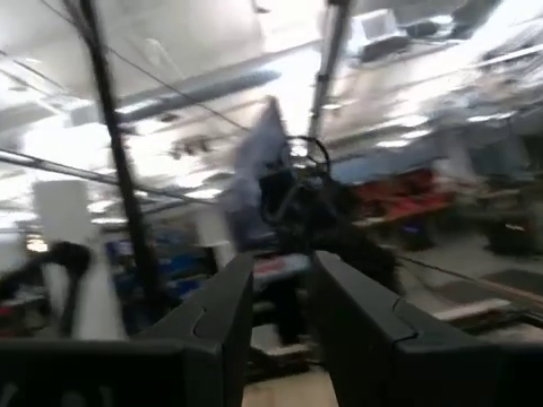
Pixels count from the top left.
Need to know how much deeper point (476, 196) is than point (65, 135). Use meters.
My estimate is 0.90 m.
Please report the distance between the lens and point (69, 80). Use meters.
It's roughly 3.39 m from the lens.
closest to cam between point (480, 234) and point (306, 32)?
That would be point (306, 32).
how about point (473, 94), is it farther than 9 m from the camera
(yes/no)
no
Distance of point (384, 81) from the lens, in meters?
Maybe 4.44 m.
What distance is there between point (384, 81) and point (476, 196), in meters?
It's about 2.00 m.
